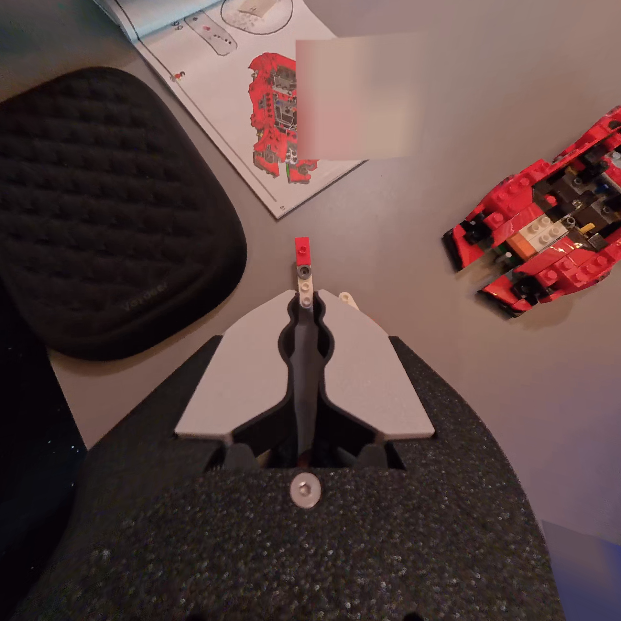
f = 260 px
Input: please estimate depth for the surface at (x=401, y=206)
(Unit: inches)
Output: 6.7 inches
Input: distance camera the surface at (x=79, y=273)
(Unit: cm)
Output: 13.7 centimetres
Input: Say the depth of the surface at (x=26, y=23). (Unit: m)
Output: 0.198 metres
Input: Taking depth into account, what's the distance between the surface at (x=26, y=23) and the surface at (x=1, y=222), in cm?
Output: 18.5 centimetres
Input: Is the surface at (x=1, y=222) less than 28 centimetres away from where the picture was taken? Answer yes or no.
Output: Yes
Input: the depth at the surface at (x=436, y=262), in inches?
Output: 6.3 inches
